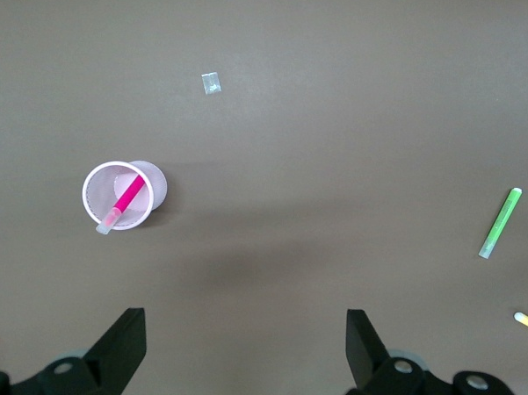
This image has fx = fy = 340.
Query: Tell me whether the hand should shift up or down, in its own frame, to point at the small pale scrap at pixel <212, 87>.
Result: up
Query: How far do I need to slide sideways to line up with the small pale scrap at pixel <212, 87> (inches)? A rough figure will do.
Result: 3 in to the left
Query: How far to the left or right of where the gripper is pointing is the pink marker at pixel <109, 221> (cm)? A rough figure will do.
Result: 20 cm to the left
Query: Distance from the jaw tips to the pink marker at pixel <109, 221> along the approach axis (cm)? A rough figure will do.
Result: 28 cm
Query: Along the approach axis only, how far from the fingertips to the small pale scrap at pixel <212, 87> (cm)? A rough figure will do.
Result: 38 cm
